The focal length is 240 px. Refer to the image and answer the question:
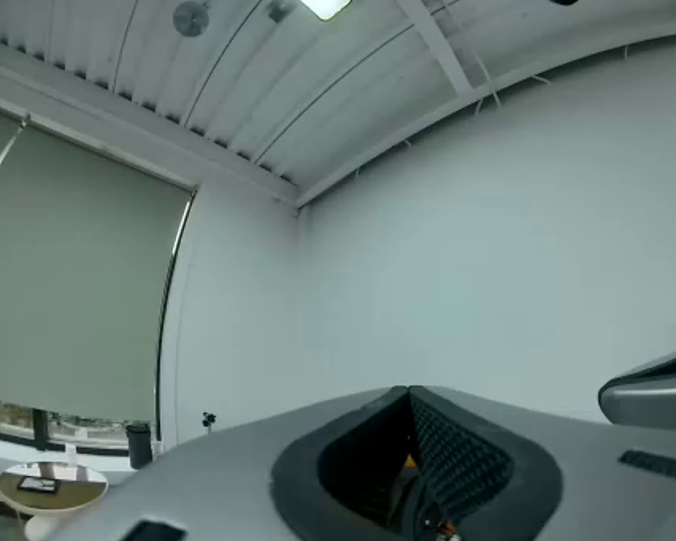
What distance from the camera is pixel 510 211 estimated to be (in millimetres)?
994

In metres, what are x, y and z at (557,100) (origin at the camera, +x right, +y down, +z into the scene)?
(1.183, -1.024, 0.824)

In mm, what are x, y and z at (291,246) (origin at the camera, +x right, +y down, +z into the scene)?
(-452, -227, 2355)

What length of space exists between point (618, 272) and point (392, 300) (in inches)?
47.90

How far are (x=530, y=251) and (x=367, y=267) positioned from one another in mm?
1069

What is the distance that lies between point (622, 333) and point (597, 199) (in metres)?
0.626

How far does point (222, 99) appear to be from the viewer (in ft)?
5.125

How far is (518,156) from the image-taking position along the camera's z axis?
3.263 ft

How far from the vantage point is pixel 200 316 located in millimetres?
1699

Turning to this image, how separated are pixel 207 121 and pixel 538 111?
7.752ft

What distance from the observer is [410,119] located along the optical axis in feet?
4.779

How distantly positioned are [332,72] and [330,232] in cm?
124.4

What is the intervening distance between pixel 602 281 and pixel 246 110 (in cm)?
243.8

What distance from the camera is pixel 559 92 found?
0.816 metres

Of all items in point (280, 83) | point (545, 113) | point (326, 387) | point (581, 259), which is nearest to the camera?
point (581, 259)

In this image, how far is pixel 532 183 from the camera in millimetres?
917

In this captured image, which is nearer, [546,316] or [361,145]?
[546,316]

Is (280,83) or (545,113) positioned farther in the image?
(280,83)

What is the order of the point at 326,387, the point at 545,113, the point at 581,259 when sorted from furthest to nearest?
the point at 326,387 → the point at 545,113 → the point at 581,259

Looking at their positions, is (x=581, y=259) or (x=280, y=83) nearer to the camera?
(x=581, y=259)

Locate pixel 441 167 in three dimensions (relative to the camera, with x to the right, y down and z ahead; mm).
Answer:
(648, -688, 1384)

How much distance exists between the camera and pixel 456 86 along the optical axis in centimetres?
113.0

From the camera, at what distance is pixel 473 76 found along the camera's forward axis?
3.523 ft
